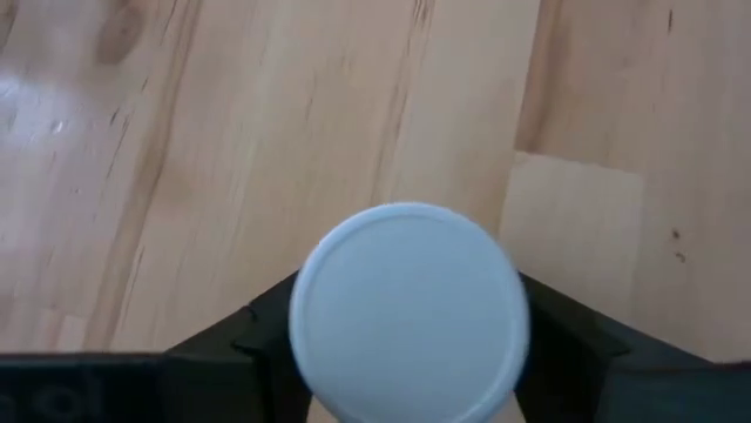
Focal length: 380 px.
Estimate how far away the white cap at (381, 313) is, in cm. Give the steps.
True size ≈ 4.2 cm
Edge pixels: (290, 313), (527, 313)
Apparent size = 527 - 290 = 237 px
Distance from the camera = focal length * true size / apparent size = 380 * 4.2 / 237 = 6.7 cm
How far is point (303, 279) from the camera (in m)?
0.068
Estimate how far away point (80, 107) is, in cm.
14.5
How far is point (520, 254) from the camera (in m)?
0.125
